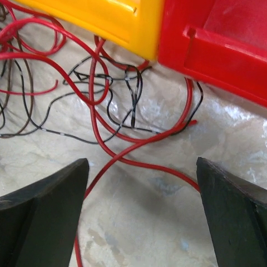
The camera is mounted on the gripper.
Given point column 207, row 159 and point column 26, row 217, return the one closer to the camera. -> point column 26, row 217
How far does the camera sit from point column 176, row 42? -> 10.2 cm
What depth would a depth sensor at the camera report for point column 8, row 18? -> 18.5 cm
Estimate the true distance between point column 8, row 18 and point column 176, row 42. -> 15.8 cm
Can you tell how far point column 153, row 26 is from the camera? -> 10.2 cm
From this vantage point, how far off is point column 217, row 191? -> 10.4 cm
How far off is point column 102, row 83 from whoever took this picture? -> 16.6 cm
